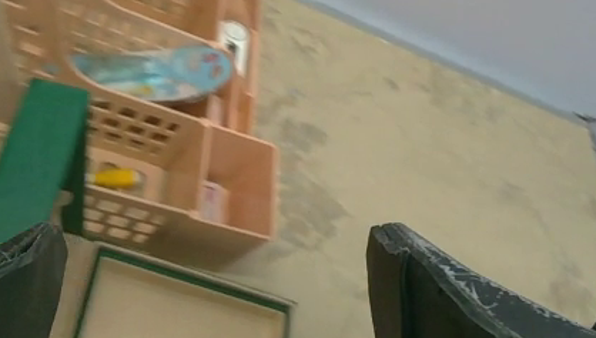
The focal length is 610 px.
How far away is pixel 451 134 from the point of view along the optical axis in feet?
2.593

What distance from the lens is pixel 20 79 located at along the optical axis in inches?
11.83

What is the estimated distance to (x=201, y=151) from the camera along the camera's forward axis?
46.6cm

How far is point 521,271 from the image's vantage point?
74.7 cm

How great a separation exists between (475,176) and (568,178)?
0.198 meters

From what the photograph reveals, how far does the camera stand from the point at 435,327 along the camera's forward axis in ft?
0.357

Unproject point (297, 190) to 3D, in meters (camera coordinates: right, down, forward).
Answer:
(-0.002, 0.020, 0.613)

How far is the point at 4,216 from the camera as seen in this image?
0.771ft

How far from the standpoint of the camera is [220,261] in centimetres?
50.3

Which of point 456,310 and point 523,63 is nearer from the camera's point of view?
point 456,310

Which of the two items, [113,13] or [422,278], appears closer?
[422,278]

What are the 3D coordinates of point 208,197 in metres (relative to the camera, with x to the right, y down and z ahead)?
(-0.078, 0.024, 0.530)

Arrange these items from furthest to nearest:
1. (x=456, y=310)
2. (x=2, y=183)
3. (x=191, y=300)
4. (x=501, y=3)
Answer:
(x=501, y=3), (x=191, y=300), (x=2, y=183), (x=456, y=310)

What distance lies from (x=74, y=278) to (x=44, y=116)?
0.555 ft

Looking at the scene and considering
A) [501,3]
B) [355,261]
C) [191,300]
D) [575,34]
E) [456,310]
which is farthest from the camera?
[575,34]

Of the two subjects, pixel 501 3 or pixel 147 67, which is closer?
pixel 147 67

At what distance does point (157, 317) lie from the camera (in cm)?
43.9

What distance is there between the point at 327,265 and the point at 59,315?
277mm

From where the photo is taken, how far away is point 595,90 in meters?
0.962

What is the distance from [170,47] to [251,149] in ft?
0.359

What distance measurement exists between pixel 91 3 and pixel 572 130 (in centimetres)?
77.0

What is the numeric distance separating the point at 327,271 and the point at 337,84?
0.231 meters

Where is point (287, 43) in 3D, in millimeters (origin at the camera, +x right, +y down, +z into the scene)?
(-13, -144, 699)
